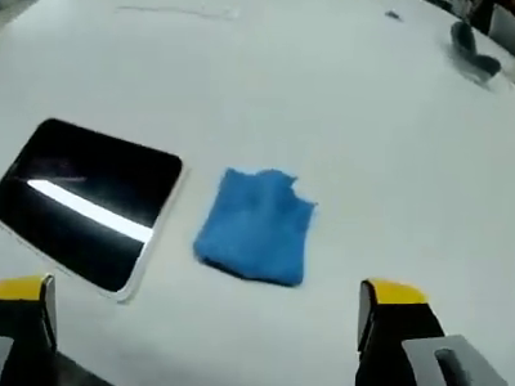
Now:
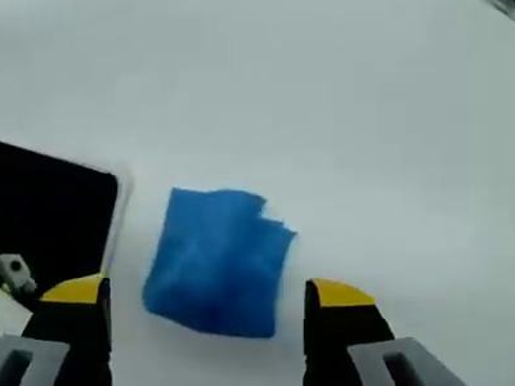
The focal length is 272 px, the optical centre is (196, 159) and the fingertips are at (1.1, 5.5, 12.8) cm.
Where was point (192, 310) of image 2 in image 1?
[236, 260]
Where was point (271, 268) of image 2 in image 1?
[299, 230]
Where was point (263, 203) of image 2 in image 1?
[294, 181]
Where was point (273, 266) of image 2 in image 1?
[301, 229]
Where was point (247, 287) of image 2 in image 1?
[282, 244]
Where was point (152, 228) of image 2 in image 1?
[207, 196]
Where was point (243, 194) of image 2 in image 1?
[281, 175]
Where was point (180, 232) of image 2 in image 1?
[232, 198]
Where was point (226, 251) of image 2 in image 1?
[269, 212]
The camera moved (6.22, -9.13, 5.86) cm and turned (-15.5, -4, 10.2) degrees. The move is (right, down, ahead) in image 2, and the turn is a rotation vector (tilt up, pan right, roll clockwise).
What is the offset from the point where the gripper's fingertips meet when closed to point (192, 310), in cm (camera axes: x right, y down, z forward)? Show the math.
In image 1: (236, 260)
Lens distortion: too large to triangulate
Depth ≈ 16.6 cm
Right of the camera ≈ -0.3 cm
Down from the camera ≈ 10.3 cm
From the fingertips = (right, down, depth) − fingertips = (-0.3, 10.3, 16.6) − (1.1, 5.5, 12.8) = (-1.4, 4.8, 3.8) cm
Between the fingers? no
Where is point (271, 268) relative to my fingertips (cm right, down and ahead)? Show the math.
In image 1: (299, 230)
Lens distortion: noticeable, but triangulation still works here
Without the rotation = (299, 230) rotated by (15.5, 4, -10.2) degrees = (323, 135)
Disparity in y = 135 − 268 = -133 px
Pixels from centre = 135 − 159 = -24 px
Depth = (focal length × move down − pixels from centre × move ahead) ÷ disparity = (272 × (-9.13) − (-24) × 5.86) ÷ (-133) = (-2483.36 − (-140.64)) ÷ (-133) = -2342.72 ÷ (-133) = 17.6 cm
Right of the camera ≈ 5.2 cm
Down from the camera ≈ 7.6 cm
From the fingertips = (right, down, depth) − fingertips = (5.2, 7.6, 17.6) − (1.1, 5.5, 12.8) = (4.1, 2.1, 4.8) cm
Between the fingers? no
